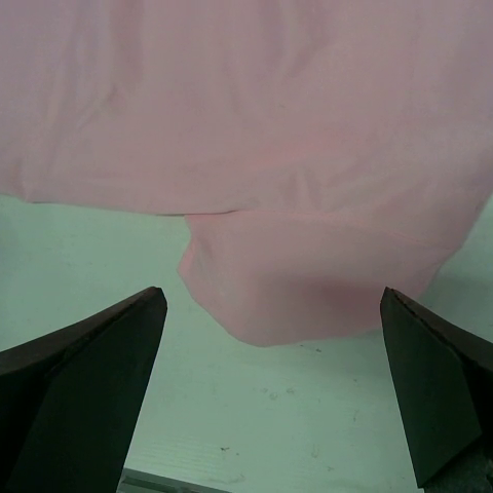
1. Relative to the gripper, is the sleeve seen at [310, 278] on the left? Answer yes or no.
No.
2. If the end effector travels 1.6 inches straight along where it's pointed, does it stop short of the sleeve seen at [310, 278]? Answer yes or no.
Yes.
